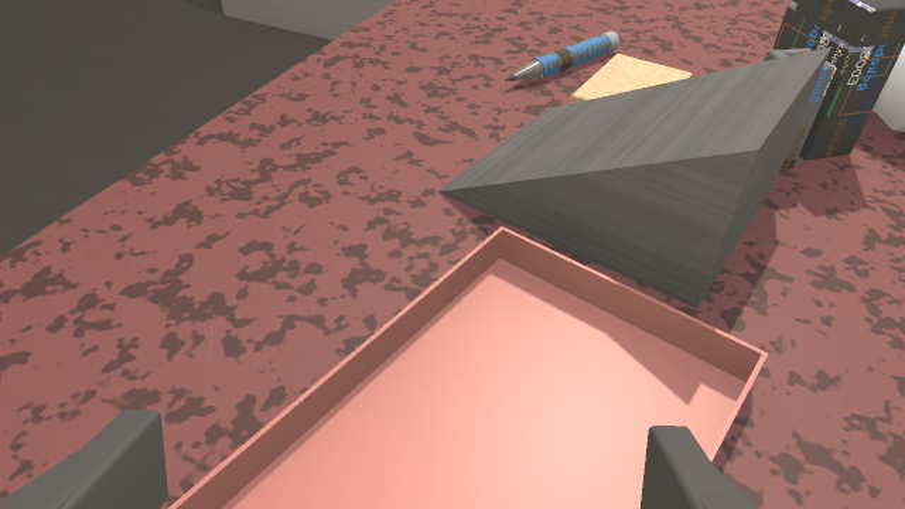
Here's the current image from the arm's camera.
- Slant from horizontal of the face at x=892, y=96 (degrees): 77°
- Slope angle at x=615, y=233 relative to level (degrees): 90°
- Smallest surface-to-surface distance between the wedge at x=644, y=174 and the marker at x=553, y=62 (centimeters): 3 cm
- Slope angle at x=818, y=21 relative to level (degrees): 90°
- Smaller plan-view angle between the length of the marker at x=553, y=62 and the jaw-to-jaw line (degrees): 42°
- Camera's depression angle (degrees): 41°
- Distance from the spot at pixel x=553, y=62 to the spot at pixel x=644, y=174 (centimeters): 18 cm
